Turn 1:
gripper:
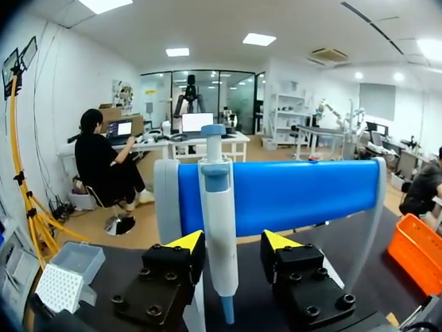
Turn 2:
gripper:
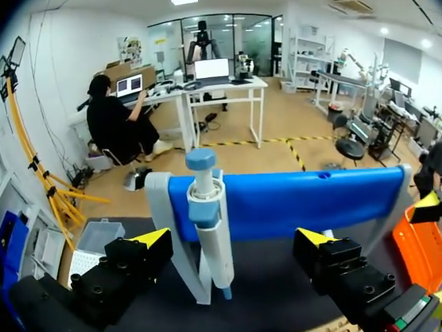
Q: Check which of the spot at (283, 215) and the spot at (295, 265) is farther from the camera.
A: the spot at (295, 265)
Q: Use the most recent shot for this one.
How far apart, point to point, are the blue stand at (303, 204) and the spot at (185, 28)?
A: 5.87m
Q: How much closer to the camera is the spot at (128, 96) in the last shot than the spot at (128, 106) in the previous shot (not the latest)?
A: 2.46m
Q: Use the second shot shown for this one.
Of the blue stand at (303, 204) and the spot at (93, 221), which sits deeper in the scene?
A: the spot at (93, 221)
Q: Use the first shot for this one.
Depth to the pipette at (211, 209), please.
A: 0.11m
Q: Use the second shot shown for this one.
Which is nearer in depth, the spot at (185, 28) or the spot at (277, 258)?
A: the spot at (277, 258)
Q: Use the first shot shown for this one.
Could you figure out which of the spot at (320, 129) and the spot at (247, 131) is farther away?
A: the spot at (247, 131)
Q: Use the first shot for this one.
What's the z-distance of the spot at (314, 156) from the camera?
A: 2.66m
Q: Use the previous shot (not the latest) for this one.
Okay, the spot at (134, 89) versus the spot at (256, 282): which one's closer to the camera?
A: the spot at (256, 282)
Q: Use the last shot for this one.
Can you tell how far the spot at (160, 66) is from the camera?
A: 4.41m
